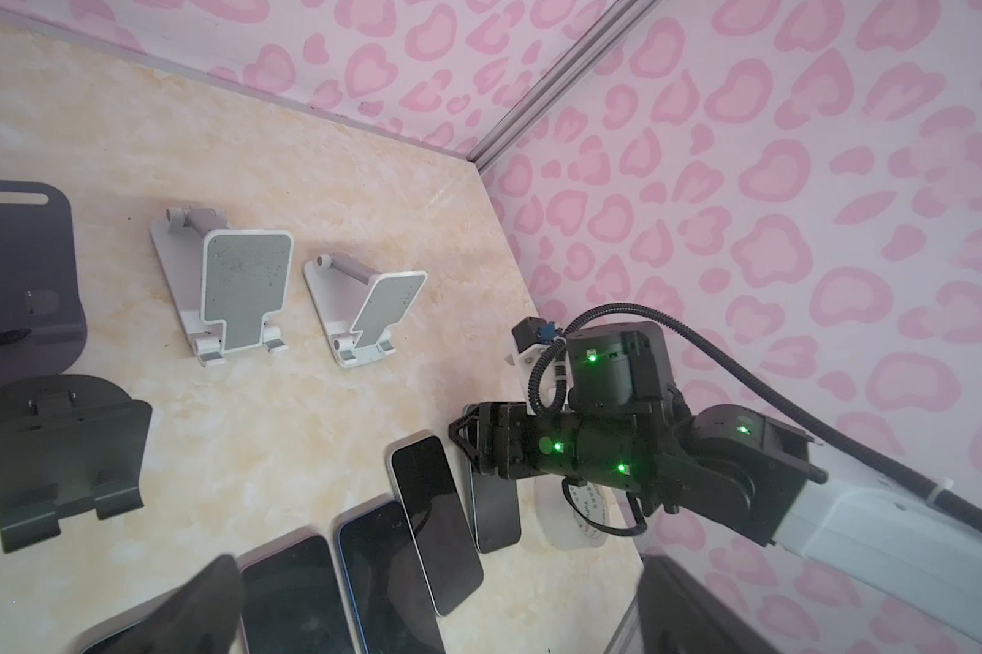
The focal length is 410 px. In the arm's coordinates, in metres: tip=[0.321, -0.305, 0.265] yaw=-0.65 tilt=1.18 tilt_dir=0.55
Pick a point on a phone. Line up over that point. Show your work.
Phone: pixel (399, 634)
Spot straight below the gripper: (171, 608)
Error right in the image ≈ 0.172 m
Error up in the image ≈ -0.015 m
Image right, in the arm's axes = (cos(yaw), sin(yaw)) = (cos(-0.65), sin(-0.65)) = (0.796, -0.605)
Image up, in the arm's axes = (-sin(yaw), cos(yaw)) = (0.605, 0.796)
Move = error right × image right + error up × image up = 0.172 × (0.796, -0.605) + (-0.015) × (0.605, 0.796) = (0.128, -0.116) m
Goal = tip + move = (0.321, -0.305) + (0.128, -0.116) = (0.449, -0.421) m
Distance to move = √(0.128² + (-0.116)²) = 0.173 m
Lined up before moving (within 0.02 m)? 0.173 ≥ 0.02, so no
